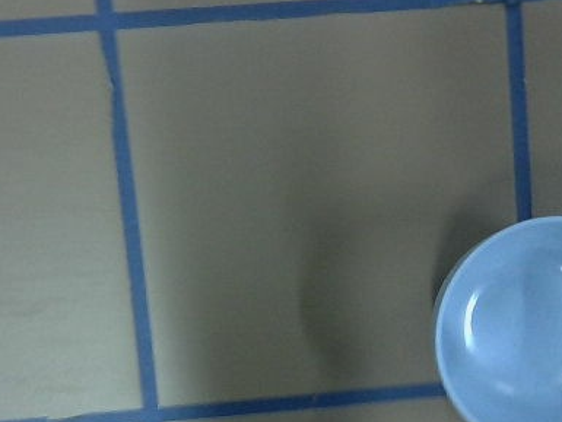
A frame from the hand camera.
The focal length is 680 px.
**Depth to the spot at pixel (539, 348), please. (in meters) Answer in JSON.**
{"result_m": 0.422}

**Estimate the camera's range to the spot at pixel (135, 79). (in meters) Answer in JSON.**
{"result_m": 0.403}

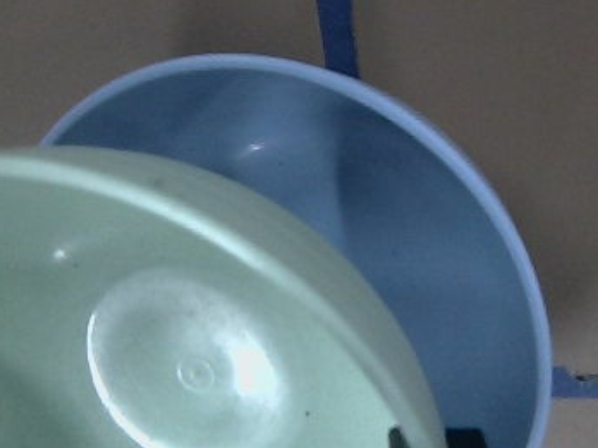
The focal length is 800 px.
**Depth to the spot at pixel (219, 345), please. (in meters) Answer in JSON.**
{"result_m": 0.195}

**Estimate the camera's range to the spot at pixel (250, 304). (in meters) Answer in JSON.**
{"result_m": 0.189}

